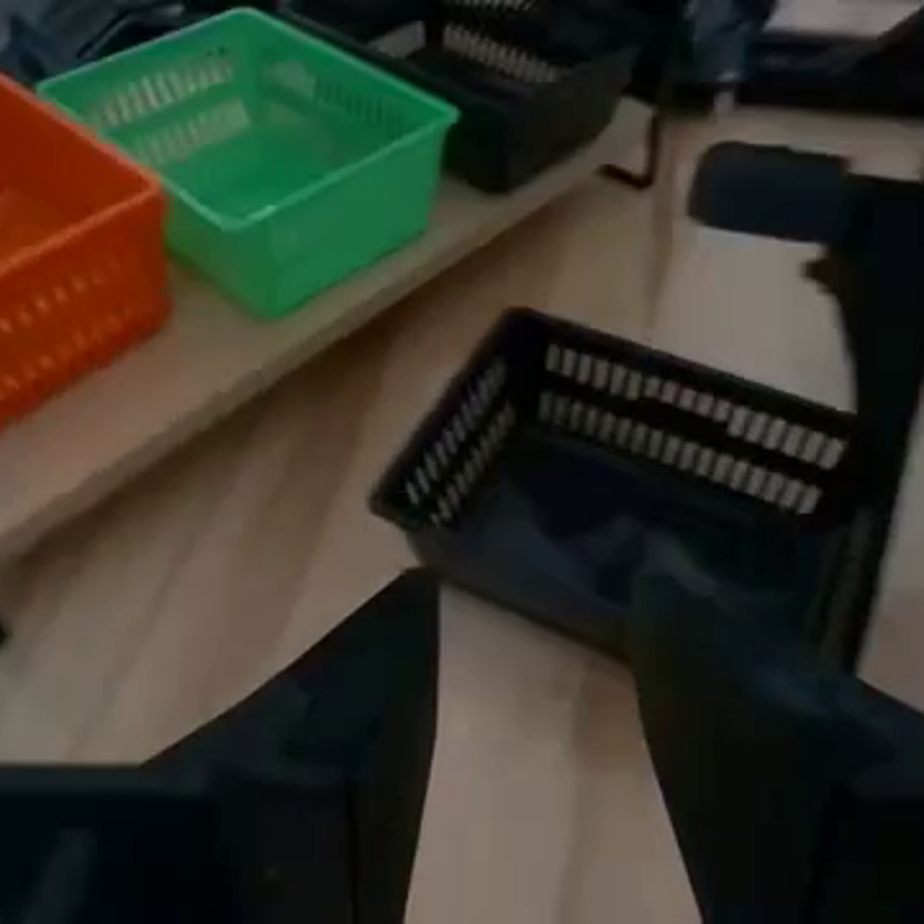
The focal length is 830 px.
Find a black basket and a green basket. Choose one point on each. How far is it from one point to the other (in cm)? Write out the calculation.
Black basket: pixel (607, 465), depth ≈ 34.7 cm
Green basket: pixel (288, 139), depth ≈ 42.9 cm
Gap in the image plane ≈ 22.7 cm
Depth gap = 42.9 - 34.7 = 8.2 cm
Distance = sqrt(gap in the image plane^2 + depth gap^2) = sqrt(22.7^2 + 8.2^2) = 24.1 cm
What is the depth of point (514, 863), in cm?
25.1
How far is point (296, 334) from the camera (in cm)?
33.4
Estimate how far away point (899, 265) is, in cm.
21.1
